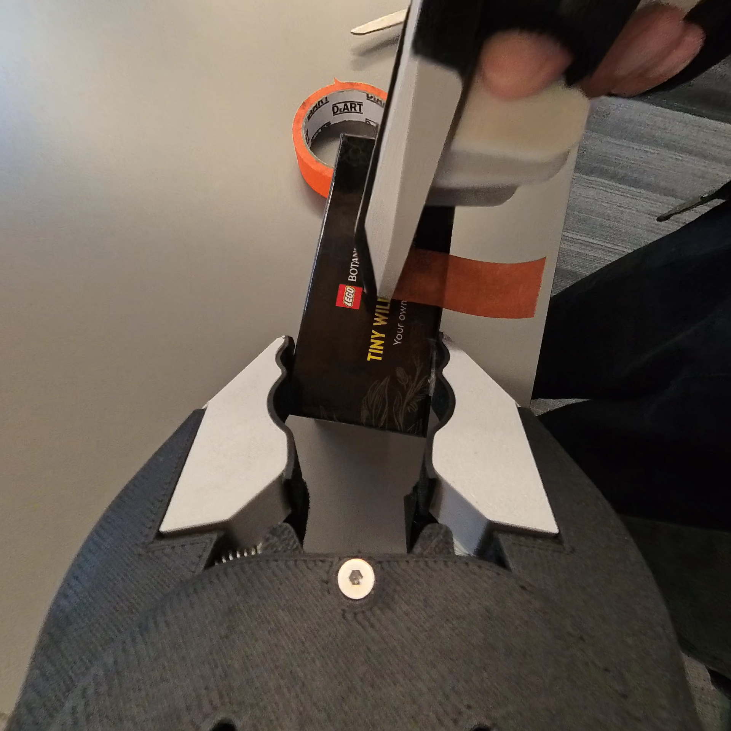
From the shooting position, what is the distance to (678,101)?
4.040 feet

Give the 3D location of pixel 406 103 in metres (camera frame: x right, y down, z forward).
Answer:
(0.011, -0.069, 0.081)

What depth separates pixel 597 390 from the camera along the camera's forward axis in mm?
329

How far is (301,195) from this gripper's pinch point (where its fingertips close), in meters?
0.182

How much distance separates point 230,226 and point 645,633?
305mm

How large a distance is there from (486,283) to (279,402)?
0.095 meters

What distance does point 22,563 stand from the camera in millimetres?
205

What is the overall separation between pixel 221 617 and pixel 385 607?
2.5 cm

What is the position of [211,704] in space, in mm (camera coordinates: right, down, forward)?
(-19, 43, 39)

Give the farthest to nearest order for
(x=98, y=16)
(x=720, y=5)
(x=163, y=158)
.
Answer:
1. (x=98, y=16)
2. (x=163, y=158)
3. (x=720, y=5)

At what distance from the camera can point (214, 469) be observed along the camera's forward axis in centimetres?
7.3

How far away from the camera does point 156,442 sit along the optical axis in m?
0.222

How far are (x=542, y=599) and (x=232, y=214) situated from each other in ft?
0.991

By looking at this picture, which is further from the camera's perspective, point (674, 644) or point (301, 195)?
point (301, 195)

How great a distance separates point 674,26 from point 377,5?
1.141 ft

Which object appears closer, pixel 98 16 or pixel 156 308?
pixel 156 308

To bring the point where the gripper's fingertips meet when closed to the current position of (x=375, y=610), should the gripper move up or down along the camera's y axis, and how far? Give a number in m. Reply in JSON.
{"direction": "down", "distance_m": 0.052}

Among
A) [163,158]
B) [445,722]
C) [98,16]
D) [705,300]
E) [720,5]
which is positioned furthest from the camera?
[98,16]

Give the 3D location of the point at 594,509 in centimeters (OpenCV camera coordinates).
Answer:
(4.8, 3.0, 6.4)

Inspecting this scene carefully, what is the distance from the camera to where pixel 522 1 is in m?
0.073

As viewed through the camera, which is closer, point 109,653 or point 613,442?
point 109,653

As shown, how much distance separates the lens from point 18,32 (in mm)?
289

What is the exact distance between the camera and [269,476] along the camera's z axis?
0.071m

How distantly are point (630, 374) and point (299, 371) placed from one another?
312 millimetres

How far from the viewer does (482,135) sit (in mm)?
90

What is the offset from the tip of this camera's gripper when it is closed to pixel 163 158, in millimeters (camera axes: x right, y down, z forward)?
(-175, -166, 115)

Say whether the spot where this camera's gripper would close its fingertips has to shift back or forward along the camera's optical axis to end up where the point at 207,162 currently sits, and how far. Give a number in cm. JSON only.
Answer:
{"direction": "forward", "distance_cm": 11.5}
